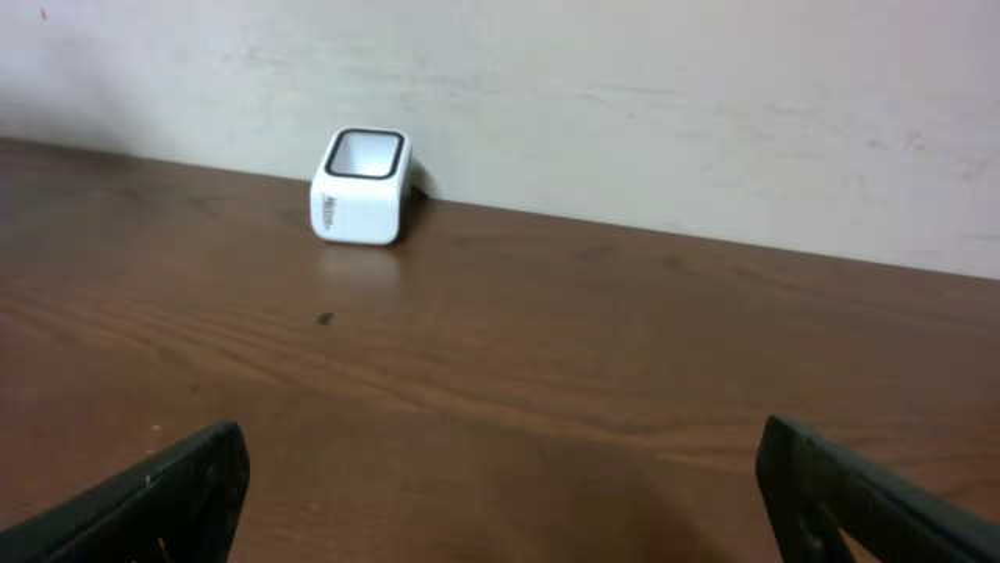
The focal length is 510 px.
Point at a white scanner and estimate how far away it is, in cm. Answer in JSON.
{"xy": [360, 188], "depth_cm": 48.4}
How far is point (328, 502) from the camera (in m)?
0.264
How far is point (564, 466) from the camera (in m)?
0.294
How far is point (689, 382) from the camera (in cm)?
36.7
